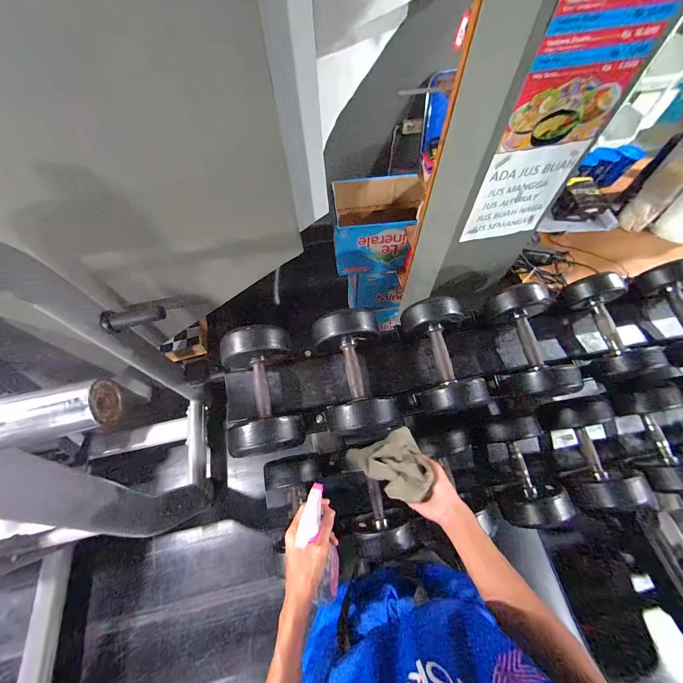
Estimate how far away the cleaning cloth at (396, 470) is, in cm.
53.8
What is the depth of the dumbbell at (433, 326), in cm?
67.8
